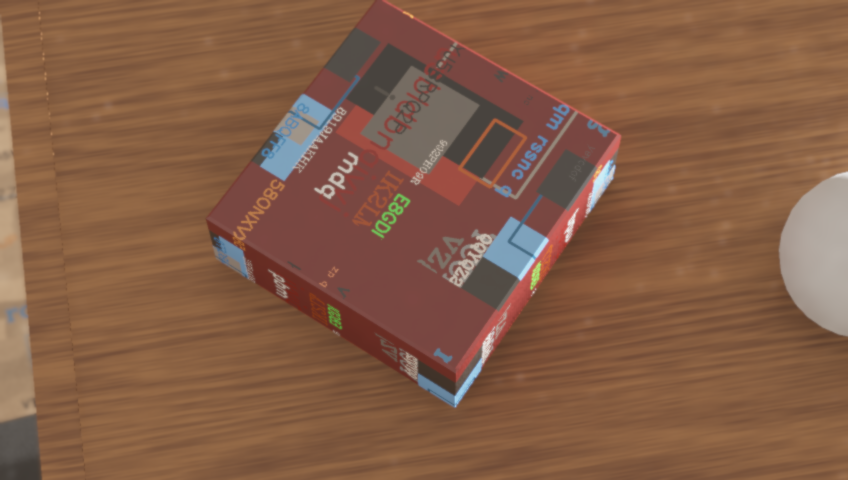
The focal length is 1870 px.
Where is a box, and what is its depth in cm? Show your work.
Pixel: (414, 199)
Edge pixels: (328, 327), (493, 63)
Span in the image = √((493 − 328)² + (327 − 63)²) = 311 px
Actual span ≈ 8.2 cm
Depth = focal length × actual span ÷ span in the image = 1870 × 8.2 ÷ 311 = 49.3 cm
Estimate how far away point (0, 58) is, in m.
2.08
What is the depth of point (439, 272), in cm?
46.9
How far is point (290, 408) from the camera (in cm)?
48.4
